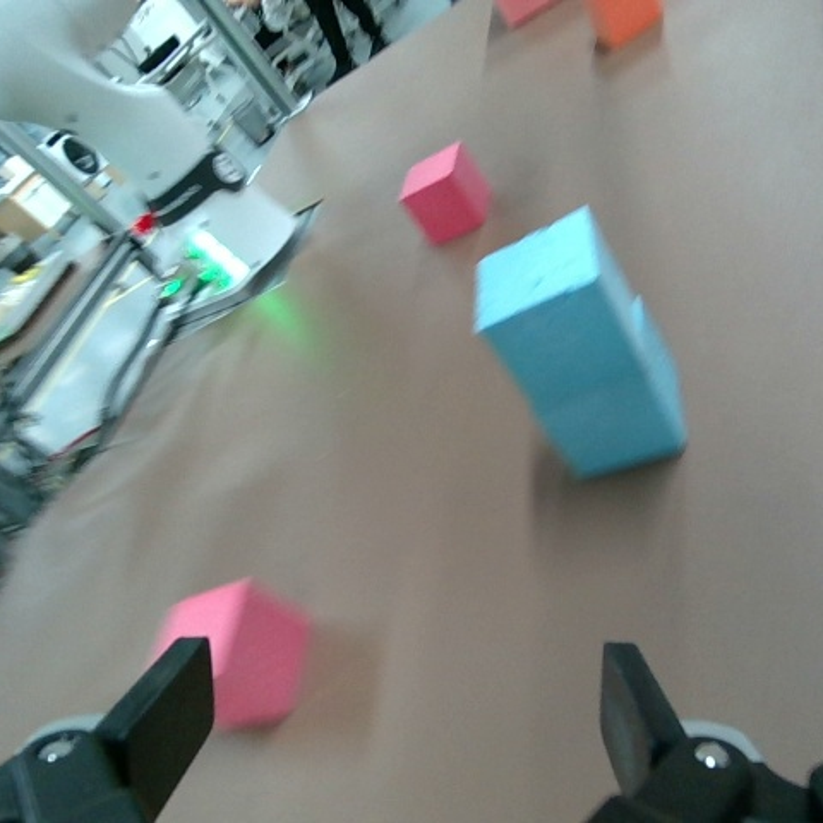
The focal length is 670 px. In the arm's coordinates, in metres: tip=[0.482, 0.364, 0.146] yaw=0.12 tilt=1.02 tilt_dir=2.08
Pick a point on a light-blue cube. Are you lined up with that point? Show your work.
Light-blue cube: pixel (561, 318)
Where the gripper would land if lowered straight down: (637, 802)
Offset right in the image ≈ 0.041 m (measured in the arm's xy plane; from this camera angle, the point appears left of the landing spot)
Offset up in the image ≈ 0.159 m
Image right, in the arm's axes = (cos(yaw), sin(yaw)) = (cos(0.12), sin(0.12)) = (0.993, 0.120)
Image up, in the arm's axes = (-sin(yaw), cos(yaw)) = (-0.120, 0.993)
Move = offset right × image right + offset up × image up = 0.041 × (0.993, 0.120) + 0.159 × (-0.120, 0.993) = (0.022, 0.163) m
Goal = tip + move = (0.482, 0.364) + (0.022, 0.163) = (0.504, 0.527) m
Length of the move = √(0.022² + 0.163²) = 0.164 m
Lined up (within 0.02 m)? 0.164 ≥ 0.02, so no
